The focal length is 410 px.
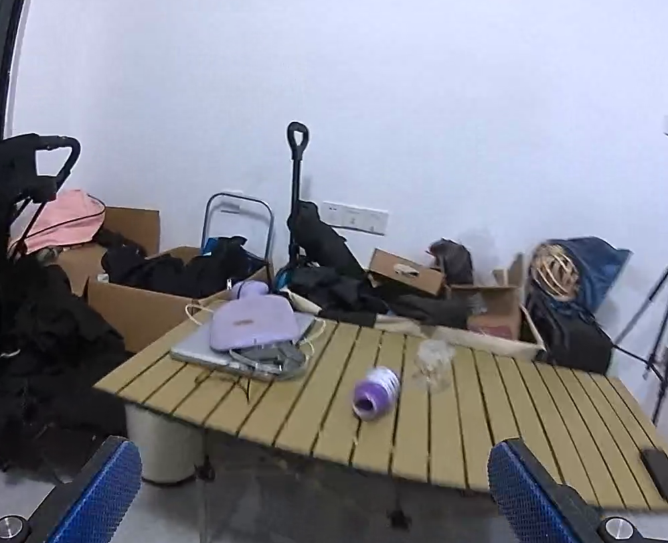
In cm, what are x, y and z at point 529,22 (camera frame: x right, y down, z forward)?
(77.2, -100.6, 127.5)

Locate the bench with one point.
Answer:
(517, 430)

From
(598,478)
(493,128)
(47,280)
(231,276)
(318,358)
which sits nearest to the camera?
(598,478)

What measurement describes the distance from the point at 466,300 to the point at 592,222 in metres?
0.699

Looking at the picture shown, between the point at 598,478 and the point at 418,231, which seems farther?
the point at 418,231

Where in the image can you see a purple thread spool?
[375, 390]

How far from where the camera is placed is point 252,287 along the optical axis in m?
1.003

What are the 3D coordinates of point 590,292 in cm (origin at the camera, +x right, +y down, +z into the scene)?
(90.1, 4.5, 124.2)

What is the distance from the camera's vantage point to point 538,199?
1.395 meters

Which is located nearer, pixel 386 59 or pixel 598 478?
pixel 598 478

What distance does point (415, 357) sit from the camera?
3.003 feet

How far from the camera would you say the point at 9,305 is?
860 millimetres

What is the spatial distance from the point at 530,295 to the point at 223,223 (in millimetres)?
1224

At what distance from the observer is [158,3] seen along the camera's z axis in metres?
1.465

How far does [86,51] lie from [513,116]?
1.951 meters

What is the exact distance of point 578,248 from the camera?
1290mm

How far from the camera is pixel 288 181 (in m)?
1.564

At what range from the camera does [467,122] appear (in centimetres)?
139.8

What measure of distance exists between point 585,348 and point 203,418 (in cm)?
109.4

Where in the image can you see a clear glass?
(434,365)
